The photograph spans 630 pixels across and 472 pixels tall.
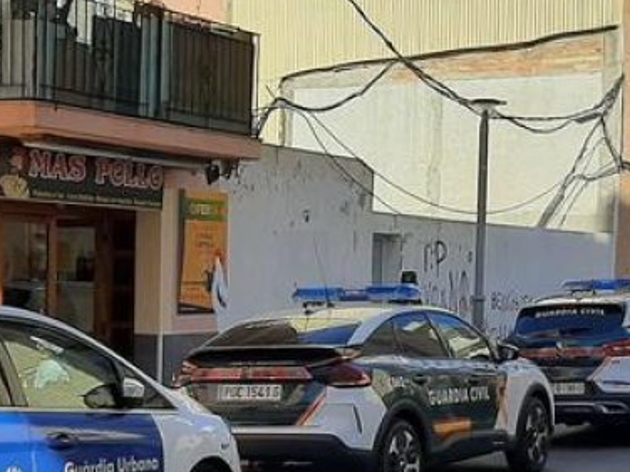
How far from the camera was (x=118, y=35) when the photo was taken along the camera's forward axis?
1351 cm

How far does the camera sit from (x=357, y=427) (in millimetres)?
9966

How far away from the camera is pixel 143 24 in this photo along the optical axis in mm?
13914

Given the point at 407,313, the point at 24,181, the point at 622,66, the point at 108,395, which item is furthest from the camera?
the point at 622,66

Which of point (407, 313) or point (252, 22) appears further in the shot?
point (252, 22)

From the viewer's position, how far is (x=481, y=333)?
12.1 m

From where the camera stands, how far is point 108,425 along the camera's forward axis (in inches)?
301

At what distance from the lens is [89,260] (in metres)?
15.3

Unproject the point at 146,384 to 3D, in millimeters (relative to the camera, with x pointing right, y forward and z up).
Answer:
(-927, 8136, -815)

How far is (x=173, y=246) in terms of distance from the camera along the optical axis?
15309 millimetres

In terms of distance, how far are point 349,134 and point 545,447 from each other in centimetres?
1517

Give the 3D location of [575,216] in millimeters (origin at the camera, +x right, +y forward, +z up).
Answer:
(4621, 25426, 343)

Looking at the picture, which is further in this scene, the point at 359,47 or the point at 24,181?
the point at 359,47

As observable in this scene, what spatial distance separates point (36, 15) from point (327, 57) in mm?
15120

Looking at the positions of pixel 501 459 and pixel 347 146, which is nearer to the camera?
pixel 501 459

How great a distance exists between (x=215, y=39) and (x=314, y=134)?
12.6 metres

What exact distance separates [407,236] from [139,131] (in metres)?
7.30

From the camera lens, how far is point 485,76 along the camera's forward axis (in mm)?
25945

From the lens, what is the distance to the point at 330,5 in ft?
90.3

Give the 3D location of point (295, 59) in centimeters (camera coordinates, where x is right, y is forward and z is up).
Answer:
(-37, 2790, 343)

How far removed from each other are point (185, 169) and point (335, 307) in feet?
14.4

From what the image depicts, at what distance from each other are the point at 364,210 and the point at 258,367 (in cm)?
901

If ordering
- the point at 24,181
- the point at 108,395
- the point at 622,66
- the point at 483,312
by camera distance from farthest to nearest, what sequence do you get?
the point at 622,66 → the point at 483,312 → the point at 24,181 → the point at 108,395
